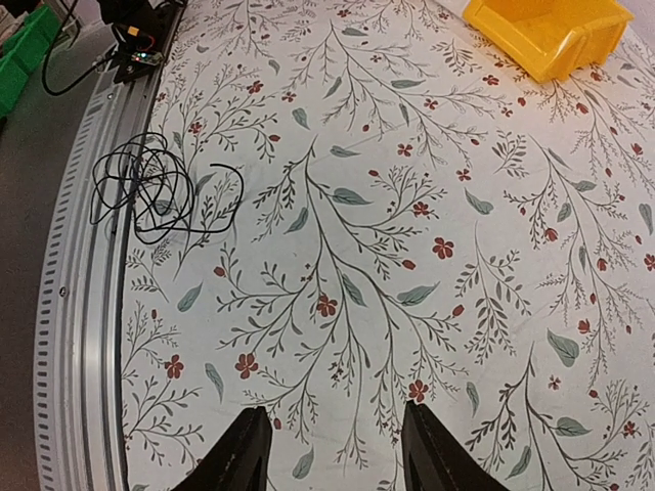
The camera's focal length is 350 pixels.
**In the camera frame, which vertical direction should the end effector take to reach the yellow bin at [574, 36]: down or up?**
up

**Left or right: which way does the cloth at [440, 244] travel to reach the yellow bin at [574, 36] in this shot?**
right

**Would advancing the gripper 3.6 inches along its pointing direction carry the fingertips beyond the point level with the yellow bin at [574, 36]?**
No

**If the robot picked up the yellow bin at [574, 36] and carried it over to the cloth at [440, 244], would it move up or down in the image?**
down

